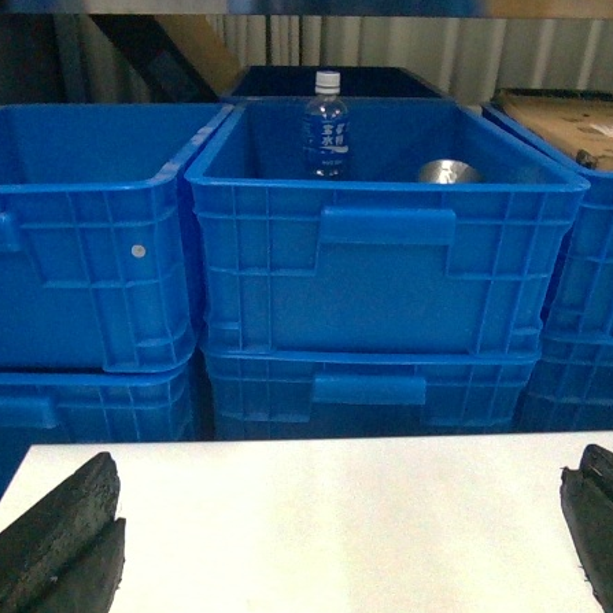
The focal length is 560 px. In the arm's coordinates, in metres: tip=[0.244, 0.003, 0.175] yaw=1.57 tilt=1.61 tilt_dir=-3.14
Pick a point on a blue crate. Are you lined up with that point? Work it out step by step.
Blue crate: pixel (377, 262)
Going straight down, the gripper lands: below the image
Error right in the image ≈ 0.052 m
Error up in the image ≈ 0.347 m
Image right, in the arm's axes = (cos(yaw), sin(yaw)) = (cos(1.57), sin(1.57)) = (0.001, 1.000)
Image up, in the arm's axes = (-sin(yaw), cos(yaw)) = (-1.000, 0.001)
Move = error right · image right + error up · image up = 0.052 · (0.001, 1.000) + 0.347 · (-1.000, 0.001) = (-0.347, 0.052) m
New position = tip + move = (0.244, 0.003) + (-0.347, 0.052) = (-0.103, 0.055) m
Distance to move = √((-0.347)² + 0.052²) = 0.351 m
Lined up (within 0.02 m)? 0.351 ≥ 0.02, so no
